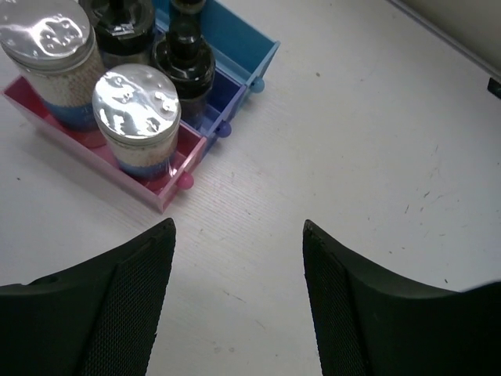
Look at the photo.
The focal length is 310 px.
[INFO] side shift to align with the silver-topped bottle at [136, 105] (centimetres; use signs: + is right): -7
[INFO] camera depth of the black-capped bottle at [183, 55] (centimetres): 25
[INFO] the black-capped bottle at [183, 55] left/right of gripper: left
[INFO] fingertip plane to the silver-topped bottle at [136, 105] (centimetres): 9
